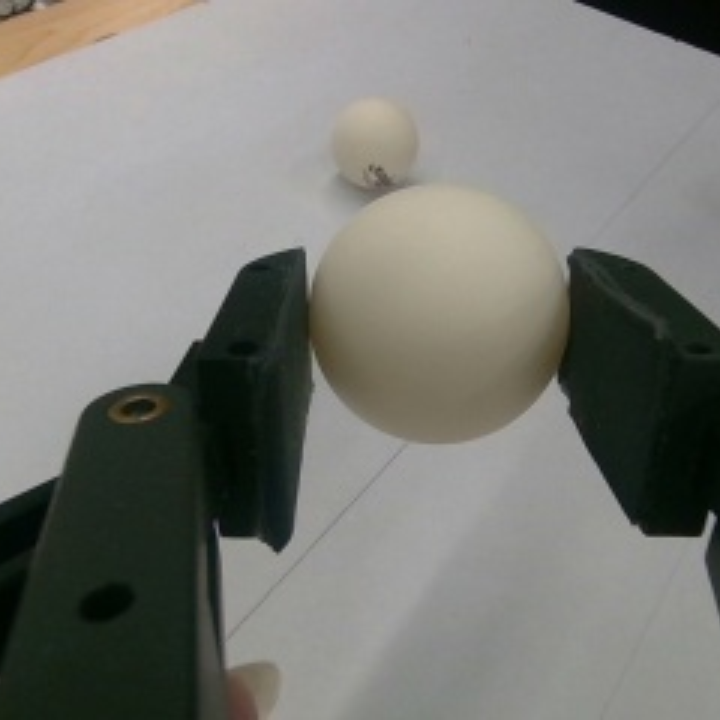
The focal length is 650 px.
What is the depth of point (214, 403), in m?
0.080
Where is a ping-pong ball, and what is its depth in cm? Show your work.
Pixel: (436, 307)
Endpoints: (310, 315), (568, 315)
Size in pixels = 568 - 310 = 258 px
Actual size ≈ 4.1 cm
Distance = focal length · actual size / size in pixels = 650 · 4.1 / 258 = 10.3 cm
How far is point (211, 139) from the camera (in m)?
0.324
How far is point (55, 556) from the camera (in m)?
0.056
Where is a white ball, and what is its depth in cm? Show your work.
Pixel: (376, 133)
Endpoints: (376, 100), (376, 187)
Size in pixels = 187 - 100 = 87 px
Actual size ≈ 3.7 cm
Distance = focal length · actual size / size in pixels = 650 · 3.7 / 87 = 27.6 cm
